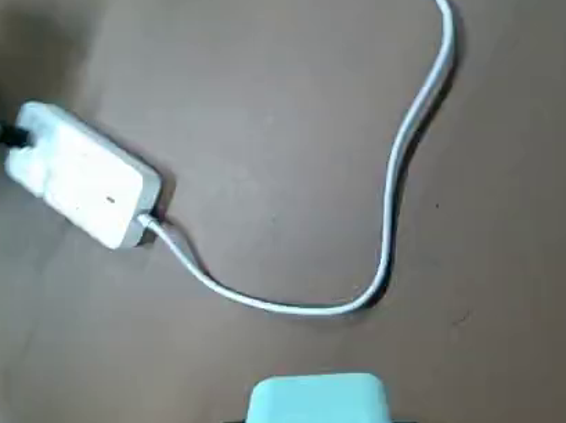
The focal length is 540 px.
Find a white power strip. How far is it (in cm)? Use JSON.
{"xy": [90, 180], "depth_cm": 54.7}
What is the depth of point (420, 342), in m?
0.472
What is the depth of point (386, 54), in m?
0.451
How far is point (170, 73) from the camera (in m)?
0.530
